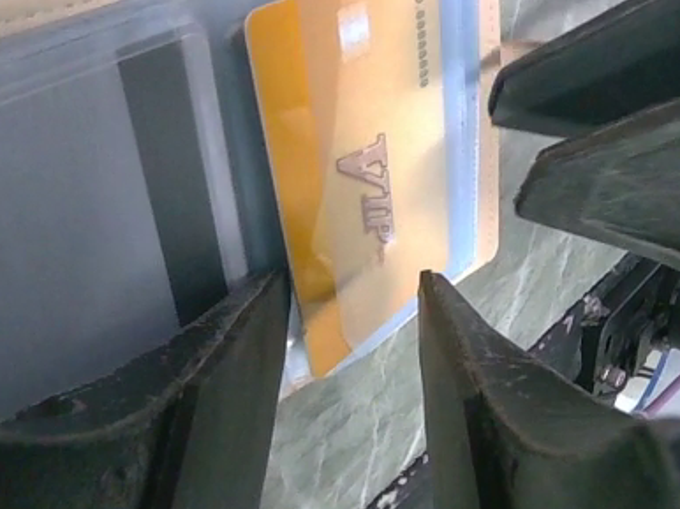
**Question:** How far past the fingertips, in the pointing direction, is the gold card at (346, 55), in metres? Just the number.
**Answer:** 0.032

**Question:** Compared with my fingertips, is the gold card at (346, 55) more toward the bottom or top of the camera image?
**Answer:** top

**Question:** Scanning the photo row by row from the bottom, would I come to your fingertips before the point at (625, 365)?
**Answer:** no

